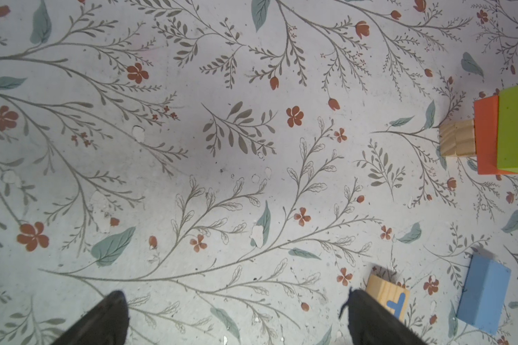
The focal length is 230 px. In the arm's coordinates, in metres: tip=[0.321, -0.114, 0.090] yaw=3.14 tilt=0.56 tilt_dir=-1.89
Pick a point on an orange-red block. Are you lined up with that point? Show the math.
Orange-red block: at (485, 107)
Going straight down, the gripper lands at: (217, 248)
Offset right in the picture ~ 0.220 m
Offset up in the picture ~ 0.105 m
Picture right, in the arm's axes = (cos(yaw), sin(yaw)) = (cos(3.14), sin(3.14)) = (-1.000, 0.002)
Picture up, in the arm's axes = (-sin(yaw), cos(yaw)) = (-0.002, -1.000)
Move = offset right * picture right + offset up * picture up = 0.220 * (-1.000, 0.002) + 0.105 * (-0.002, -1.000) = (-0.220, -0.105) m
Goal = tip + move = (0.321, -0.114) + (-0.220, -0.105) = (0.101, -0.219) m
Length of the move = sqrt((-0.220)**2 + (-0.105)**2) = 0.244 m
Lined up (within 0.02 m)? 0.244 >= 0.02, so no
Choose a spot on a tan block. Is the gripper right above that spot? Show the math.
Tan block: at (386, 292)
Going straight down, the gripper lands at: (217, 248)
Offset right in the picture ~ 0.140 m
Offset up in the picture ~ -0.038 m
Picture right, in the arm's axes = (cos(yaw), sin(yaw)) = (cos(3.14), sin(3.14)) = (-1.000, 0.002)
Picture up, in the arm's axes = (-sin(yaw), cos(yaw)) = (-0.002, -1.000)
Move = offset right * picture right + offset up * picture up = 0.140 * (-1.000, 0.002) + (-0.038) * (-0.002, -1.000) = (-0.140, 0.038) m
Goal = tip + move = (0.321, -0.114) + (-0.140, 0.038) = (0.181, -0.076) m
Length of the move = sqrt((-0.140)**2 + 0.038**2) = 0.145 m
Lined up (within 0.02 m)? 0.145 >= 0.02, so no
